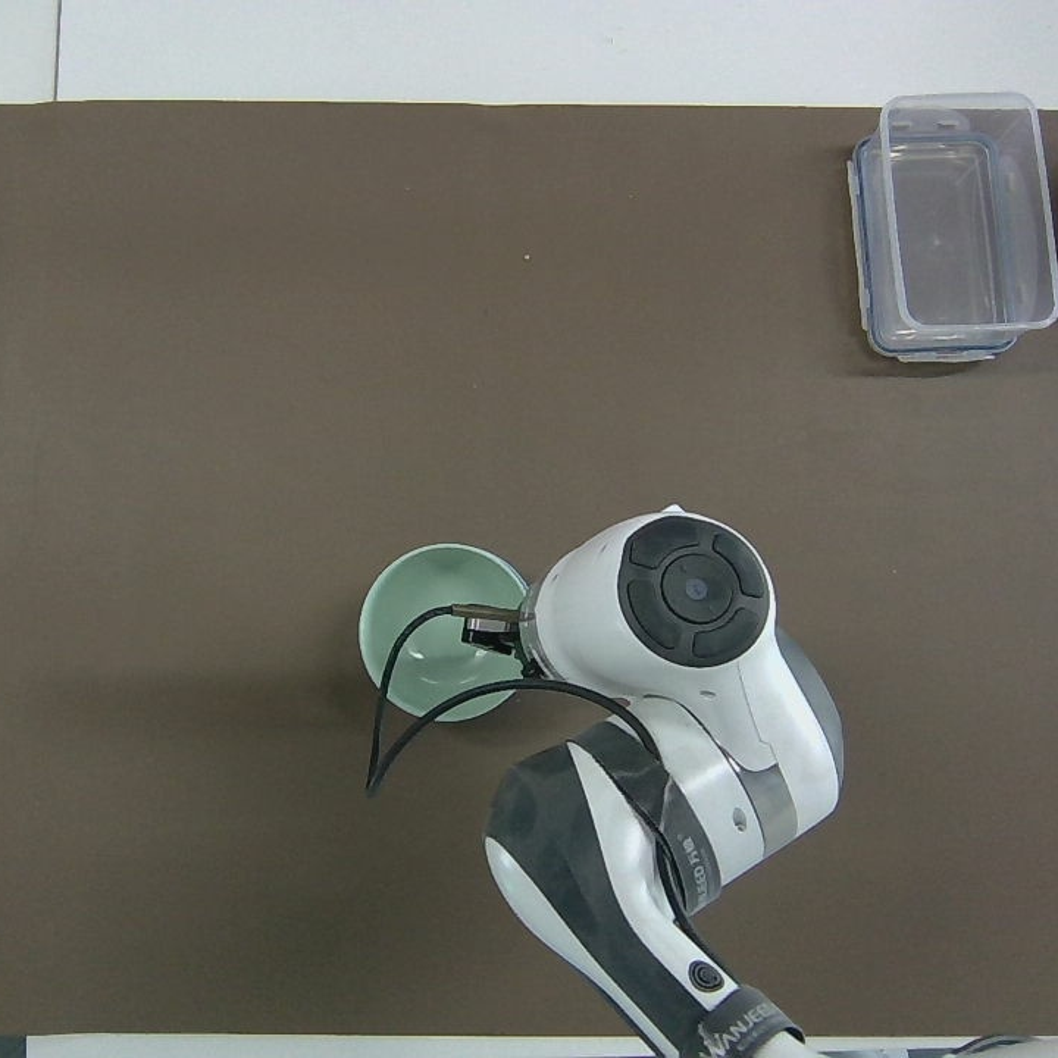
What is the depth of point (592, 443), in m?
0.87
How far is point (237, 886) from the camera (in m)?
0.82
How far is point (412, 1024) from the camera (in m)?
0.81
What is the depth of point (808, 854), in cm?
82.6
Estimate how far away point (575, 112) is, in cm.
89.6
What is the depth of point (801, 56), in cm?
91.2
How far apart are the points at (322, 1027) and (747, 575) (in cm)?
58.2
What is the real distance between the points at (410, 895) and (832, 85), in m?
0.80
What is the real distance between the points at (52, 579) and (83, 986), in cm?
33.2
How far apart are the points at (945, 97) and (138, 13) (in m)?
0.73
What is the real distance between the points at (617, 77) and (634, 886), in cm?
73.7
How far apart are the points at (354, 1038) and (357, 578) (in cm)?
37.1
